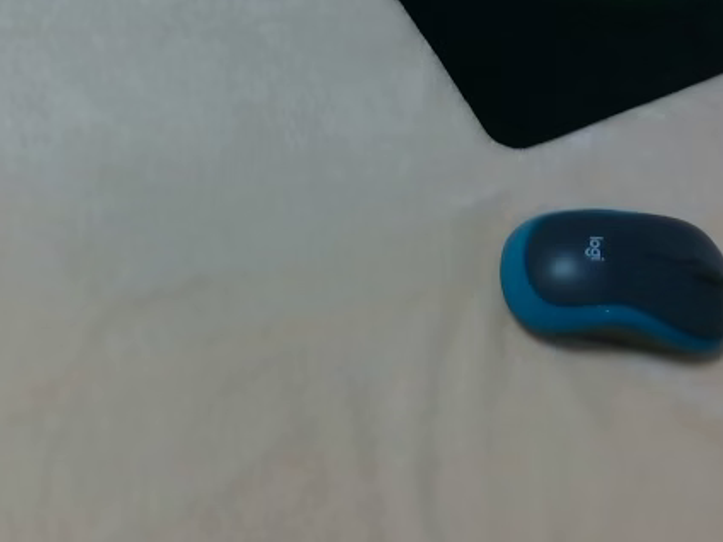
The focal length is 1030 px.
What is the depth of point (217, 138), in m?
0.47
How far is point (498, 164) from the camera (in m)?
0.47
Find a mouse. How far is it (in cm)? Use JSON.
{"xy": [614, 276], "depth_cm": 41.0}
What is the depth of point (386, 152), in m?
0.47
